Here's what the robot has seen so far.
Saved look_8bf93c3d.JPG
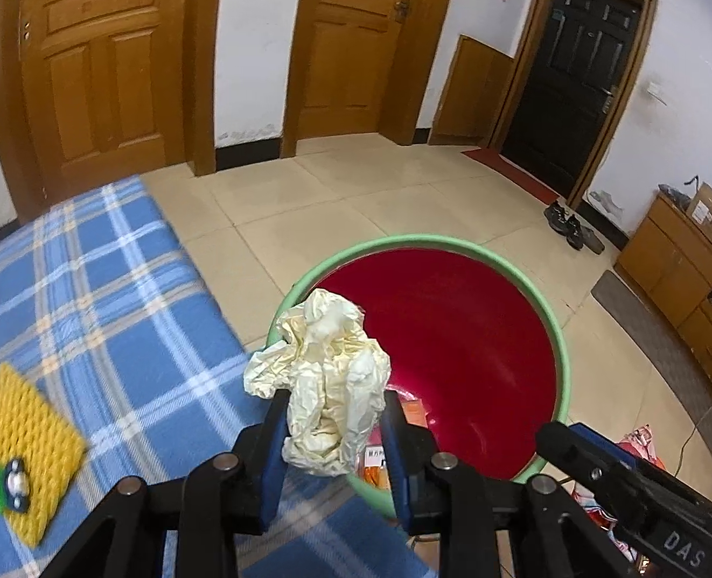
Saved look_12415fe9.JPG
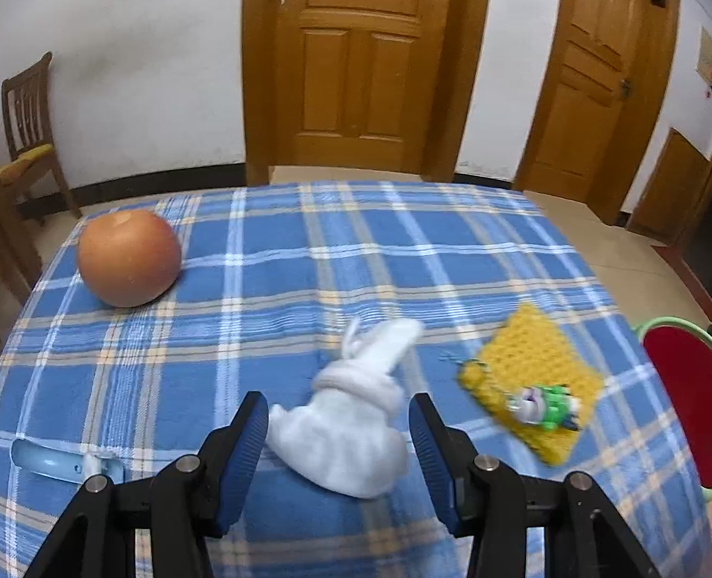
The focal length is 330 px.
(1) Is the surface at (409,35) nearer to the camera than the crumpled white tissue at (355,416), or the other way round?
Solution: The crumpled white tissue at (355,416) is in front.
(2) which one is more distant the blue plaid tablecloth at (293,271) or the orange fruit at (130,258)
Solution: I'd go with the blue plaid tablecloth.
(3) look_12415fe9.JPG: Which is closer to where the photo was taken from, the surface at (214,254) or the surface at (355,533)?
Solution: The surface at (355,533) is the nearer one.
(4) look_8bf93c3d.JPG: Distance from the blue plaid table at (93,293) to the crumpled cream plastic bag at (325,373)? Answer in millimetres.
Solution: Close to 187 millimetres.
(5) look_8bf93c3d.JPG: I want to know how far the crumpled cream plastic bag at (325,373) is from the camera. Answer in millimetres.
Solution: Roughly 108 millimetres from the viewpoint.
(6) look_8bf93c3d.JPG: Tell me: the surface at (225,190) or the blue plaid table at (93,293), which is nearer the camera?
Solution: The blue plaid table at (93,293) is nearer the lens.
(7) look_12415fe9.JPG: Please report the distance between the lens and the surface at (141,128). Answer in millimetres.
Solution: About 1134 millimetres from the camera.
